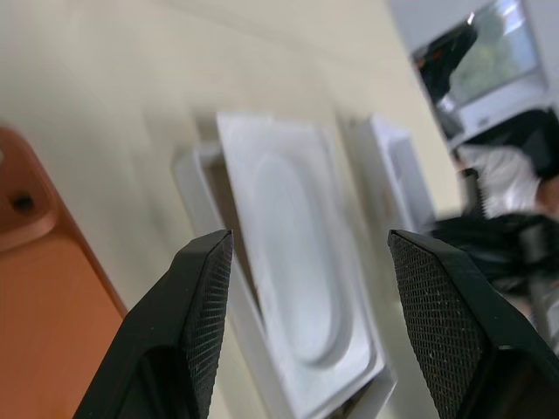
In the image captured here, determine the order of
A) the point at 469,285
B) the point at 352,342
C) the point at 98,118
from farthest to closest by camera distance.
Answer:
1. the point at 352,342
2. the point at 98,118
3. the point at 469,285

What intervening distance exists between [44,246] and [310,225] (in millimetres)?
149

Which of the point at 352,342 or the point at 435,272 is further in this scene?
the point at 352,342

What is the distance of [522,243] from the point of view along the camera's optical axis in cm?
20.5

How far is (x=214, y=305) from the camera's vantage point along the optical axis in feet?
0.252

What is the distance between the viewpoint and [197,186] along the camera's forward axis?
185 mm

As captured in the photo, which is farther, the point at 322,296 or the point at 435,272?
the point at 322,296

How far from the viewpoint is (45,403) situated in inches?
4.34

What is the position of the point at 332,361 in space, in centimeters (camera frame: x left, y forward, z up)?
(-3.0, 20.1, -8.8)

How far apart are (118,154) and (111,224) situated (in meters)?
0.037

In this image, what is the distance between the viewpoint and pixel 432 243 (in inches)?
3.34

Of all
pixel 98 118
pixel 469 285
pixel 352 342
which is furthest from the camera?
pixel 352 342

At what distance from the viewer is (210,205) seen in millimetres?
180

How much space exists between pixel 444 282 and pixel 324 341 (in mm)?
150

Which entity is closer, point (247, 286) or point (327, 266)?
point (247, 286)

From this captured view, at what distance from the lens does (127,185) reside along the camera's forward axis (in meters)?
0.164

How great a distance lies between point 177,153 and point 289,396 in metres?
0.140

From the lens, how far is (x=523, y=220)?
8.24 inches

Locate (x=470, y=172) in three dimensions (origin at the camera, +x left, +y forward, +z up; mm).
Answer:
(-137, 247, 28)

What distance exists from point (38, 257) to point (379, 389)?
0.707 ft

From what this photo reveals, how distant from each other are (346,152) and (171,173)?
0.206 m

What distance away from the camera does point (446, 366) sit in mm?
69

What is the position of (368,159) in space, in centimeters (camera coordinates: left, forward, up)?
(-9.1, 35.9, 5.5)
